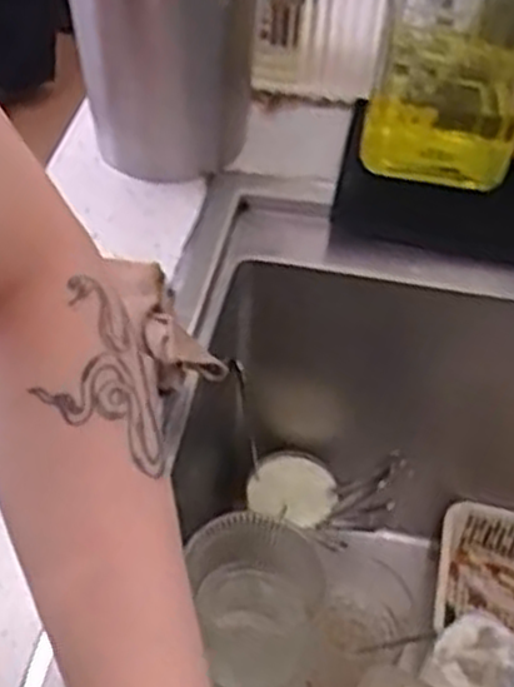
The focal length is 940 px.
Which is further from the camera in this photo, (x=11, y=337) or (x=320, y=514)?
(x=320, y=514)

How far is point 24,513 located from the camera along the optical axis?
0.330 metres

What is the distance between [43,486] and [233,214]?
367 millimetres

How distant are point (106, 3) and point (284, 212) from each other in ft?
0.604

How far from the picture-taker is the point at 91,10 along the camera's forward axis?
0.595 metres

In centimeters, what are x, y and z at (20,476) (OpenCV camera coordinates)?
(-8.5, 4.8, 33.2)

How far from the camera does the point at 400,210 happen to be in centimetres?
68.3

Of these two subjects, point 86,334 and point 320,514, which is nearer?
point 86,334

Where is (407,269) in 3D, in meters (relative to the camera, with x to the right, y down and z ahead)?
(0.099, -0.049, 0.634)

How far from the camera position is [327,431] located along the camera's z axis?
75.3 cm

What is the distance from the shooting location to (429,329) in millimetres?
766

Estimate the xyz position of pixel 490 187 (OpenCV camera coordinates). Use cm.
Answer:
(16.3, -10.9, 67.7)

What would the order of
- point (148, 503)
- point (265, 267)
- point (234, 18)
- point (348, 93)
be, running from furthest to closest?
point (348, 93), point (265, 267), point (234, 18), point (148, 503)

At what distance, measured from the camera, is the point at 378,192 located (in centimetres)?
68.7

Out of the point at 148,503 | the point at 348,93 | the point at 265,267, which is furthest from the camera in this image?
the point at 348,93

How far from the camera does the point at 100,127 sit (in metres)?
0.663

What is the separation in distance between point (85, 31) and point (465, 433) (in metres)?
0.491

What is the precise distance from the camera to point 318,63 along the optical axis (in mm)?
734

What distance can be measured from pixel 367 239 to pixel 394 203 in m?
0.052

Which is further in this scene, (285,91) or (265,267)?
(285,91)

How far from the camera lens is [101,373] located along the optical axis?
32.9 centimetres

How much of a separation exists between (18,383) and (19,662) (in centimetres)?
17.3

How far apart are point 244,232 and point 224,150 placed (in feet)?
0.193
